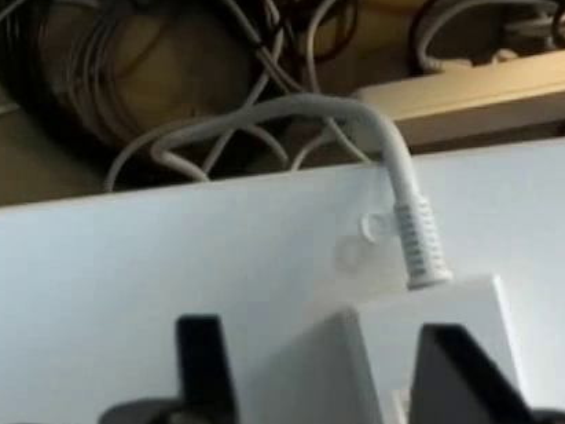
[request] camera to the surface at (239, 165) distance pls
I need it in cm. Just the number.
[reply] 108.2
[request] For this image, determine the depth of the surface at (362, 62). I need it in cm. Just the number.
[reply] 110.8
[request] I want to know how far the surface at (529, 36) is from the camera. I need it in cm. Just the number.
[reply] 108.4
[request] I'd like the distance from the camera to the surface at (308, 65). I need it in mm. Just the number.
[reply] 1092
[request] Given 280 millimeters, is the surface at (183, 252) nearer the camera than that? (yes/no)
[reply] No.
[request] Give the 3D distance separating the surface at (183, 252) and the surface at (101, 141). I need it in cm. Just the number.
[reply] 75.0
